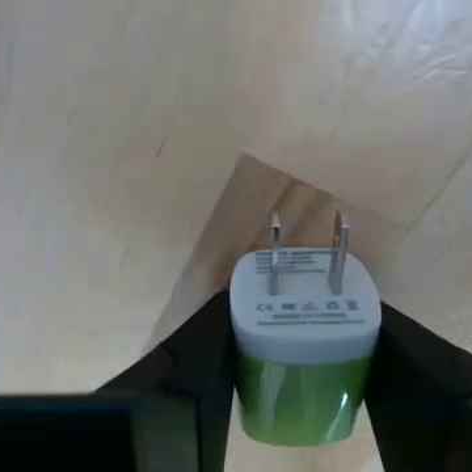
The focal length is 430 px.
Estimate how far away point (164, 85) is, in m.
0.08
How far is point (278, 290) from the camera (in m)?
0.09
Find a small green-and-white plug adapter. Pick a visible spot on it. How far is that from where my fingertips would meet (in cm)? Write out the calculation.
Where the fingertips would meet: pixel (296, 309), depth ≈ 10.9 cm
Small green-and-white plug adapter: pixel (303, 294), depth ≈ 8.6 cm
Forward = object depth - fingertip depth = 8.6 - 10.9 = -2.3 cm
Right of the fingertips ≈ -0.1 cm
Down from the fingertips ≈ -0.7 cm
Straight-line distance = √(forward² + right² + down²) = √((-2.3)² + (-0.1)² + (-0.7)²) = 2.4 cm
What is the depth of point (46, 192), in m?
0.09
